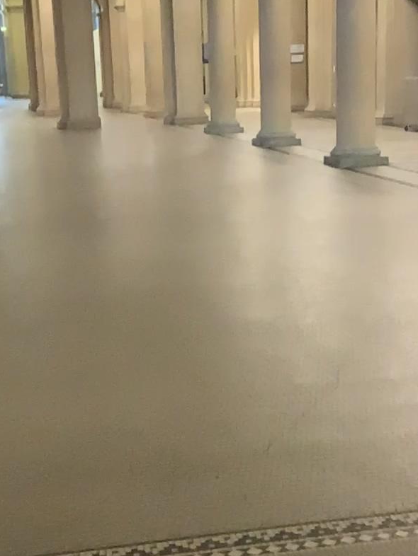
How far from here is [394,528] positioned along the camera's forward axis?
367 centimetres

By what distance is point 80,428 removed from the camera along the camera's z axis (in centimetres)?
470

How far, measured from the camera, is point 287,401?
4.94 metres

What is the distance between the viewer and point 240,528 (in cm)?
371
